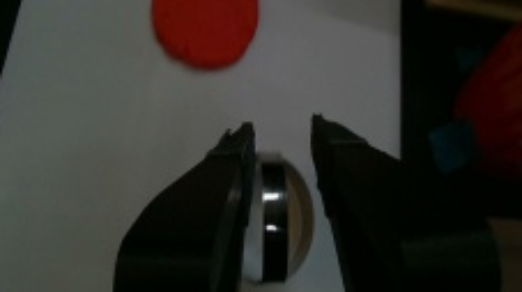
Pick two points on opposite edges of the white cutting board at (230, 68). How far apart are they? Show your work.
True size ≈ 25.6 cm
Edges: (12, 36), (399, 94)
Size in the image = √((399 - 12)² + (94 - 36)²) = 391 px
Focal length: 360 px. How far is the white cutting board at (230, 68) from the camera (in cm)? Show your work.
Distance = focal length × true size / size in the image = 360 × 25.6 / 391 = 23.6 cm
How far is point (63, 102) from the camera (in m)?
0.224
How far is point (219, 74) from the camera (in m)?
0.236
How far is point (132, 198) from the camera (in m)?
0.215
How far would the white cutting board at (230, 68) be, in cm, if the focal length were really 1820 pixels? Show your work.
Distance = focal length × true size / size in the image = 1820 × 25.6 / 391 = 119.2 cm
